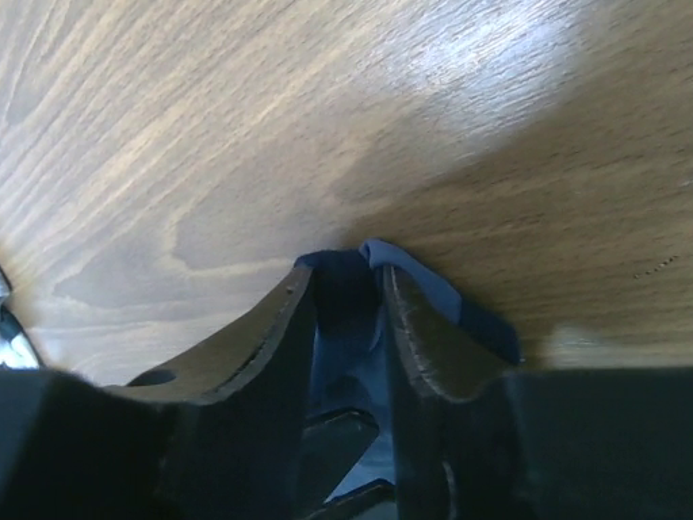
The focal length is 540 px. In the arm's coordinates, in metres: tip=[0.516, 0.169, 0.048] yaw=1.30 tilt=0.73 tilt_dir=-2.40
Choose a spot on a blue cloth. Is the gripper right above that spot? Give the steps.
Blue cloth: at (351, 373)
Spot straight below the gripper: (347, 276)
Offset right in the image ≈ 0.008 m
Offset up in the image ≈ -0.025 m
Image right, in the arm's axes = (cos(yaw), sin(yaw)) = (cos(1.30), sin(1.30)) = (0.267, 0.964)
Image up, in the arm's axes = (-sin(yaw), cos(yaw)) = (-0.964, 0.267)
Move = offset right · image right + offset up · image up = 0.008 · (0.267, 0.964) + (-0.025) · (-0.964, 0.267) = (0.026, 0.001) m
New position = tip + move = (0.516, 0.169) + (0.026, 0.001) = (0.542, 0.170) m
Length of the move = √(0.026² + 0.001²) = 0.026 m
Lined up (within 0.02 m)? 0.026 ≥ 0.02, so no
